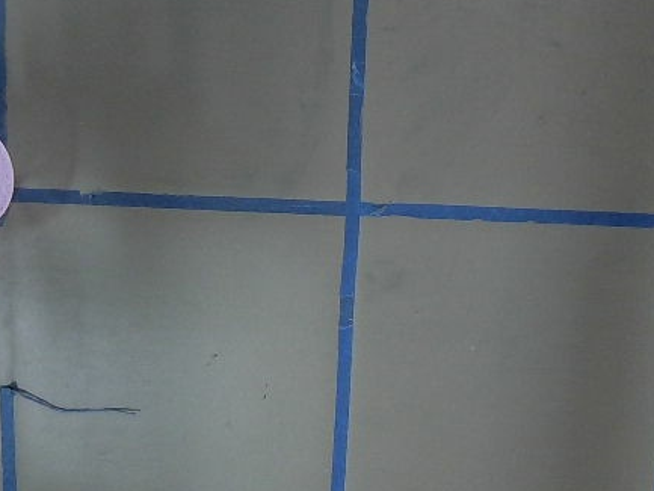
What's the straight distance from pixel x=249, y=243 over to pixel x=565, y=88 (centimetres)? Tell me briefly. Roughly 24.0 cm.
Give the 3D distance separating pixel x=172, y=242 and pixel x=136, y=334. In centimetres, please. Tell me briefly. approx 7.3 cm
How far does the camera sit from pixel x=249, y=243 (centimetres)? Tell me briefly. 49.6 cm, roughly.
